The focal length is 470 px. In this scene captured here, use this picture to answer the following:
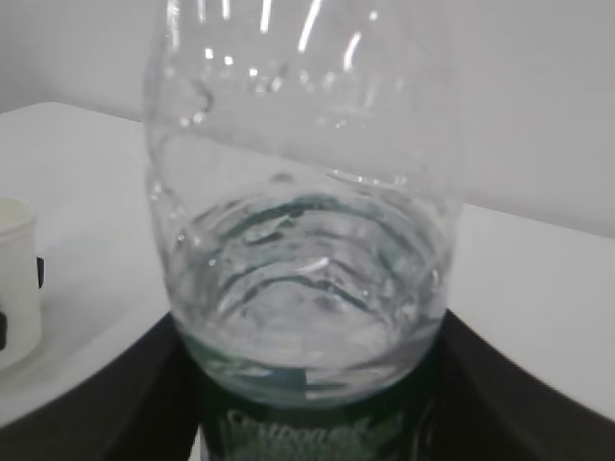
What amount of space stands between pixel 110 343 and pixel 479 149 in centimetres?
35.2

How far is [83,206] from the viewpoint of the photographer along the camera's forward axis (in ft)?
1.609

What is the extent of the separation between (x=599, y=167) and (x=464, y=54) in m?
0.146

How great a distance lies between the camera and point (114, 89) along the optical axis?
0.702 metres

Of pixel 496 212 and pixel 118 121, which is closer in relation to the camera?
pixel 496 212

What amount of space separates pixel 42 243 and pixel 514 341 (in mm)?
401

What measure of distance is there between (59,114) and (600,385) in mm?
774

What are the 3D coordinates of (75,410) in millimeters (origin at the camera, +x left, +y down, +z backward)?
(35, 29, -71)

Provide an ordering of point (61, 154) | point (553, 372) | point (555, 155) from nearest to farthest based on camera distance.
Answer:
point (553, 372) → point (555, 155) → point (61, 154)

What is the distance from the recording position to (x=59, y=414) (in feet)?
0.229

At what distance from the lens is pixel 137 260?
15.93 inches

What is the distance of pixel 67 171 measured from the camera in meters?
0.563

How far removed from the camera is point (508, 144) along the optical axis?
0.428 m

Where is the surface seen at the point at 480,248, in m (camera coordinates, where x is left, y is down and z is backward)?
(-0.147, 0.030, -0.407)

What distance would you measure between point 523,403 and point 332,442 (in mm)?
31

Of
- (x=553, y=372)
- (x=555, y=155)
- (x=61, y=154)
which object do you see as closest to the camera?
(x=553, y=372)

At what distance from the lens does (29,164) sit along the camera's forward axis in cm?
58.3

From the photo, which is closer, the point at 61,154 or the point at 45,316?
the point at 45,316

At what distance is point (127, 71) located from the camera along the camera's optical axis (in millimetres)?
663

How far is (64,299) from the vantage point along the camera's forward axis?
0.365 metres

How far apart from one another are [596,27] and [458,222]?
7.34 inches

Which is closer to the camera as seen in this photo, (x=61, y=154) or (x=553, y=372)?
(x=553, y=372)

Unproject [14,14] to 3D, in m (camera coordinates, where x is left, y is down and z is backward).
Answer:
(0.467, -0.315, -0.752)
